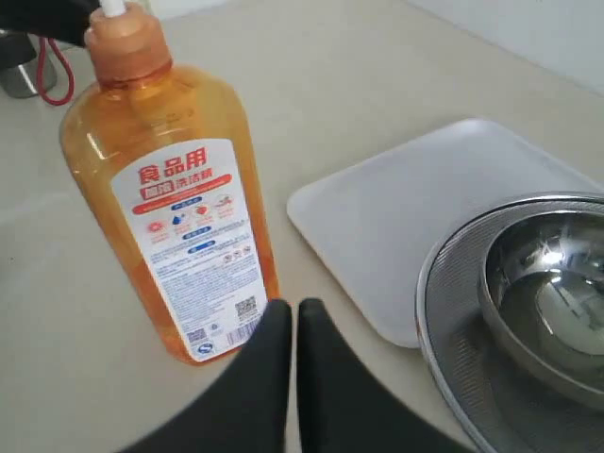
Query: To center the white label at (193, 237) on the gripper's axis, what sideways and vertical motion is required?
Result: 5.8 cm to the left / 3.5 cm down
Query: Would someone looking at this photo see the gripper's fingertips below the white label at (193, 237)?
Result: yes
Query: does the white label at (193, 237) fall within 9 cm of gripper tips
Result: no
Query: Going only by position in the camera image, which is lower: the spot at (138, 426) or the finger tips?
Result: the spot at (138, 426)
